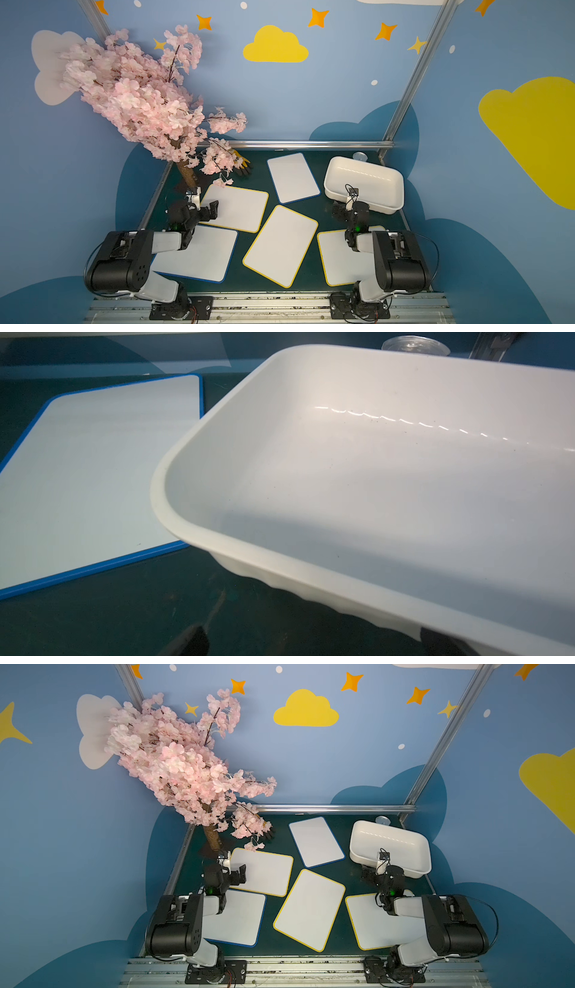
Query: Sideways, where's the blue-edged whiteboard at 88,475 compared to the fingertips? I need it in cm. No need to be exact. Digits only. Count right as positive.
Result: -23
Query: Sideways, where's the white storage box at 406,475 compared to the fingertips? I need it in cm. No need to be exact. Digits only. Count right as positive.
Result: +9
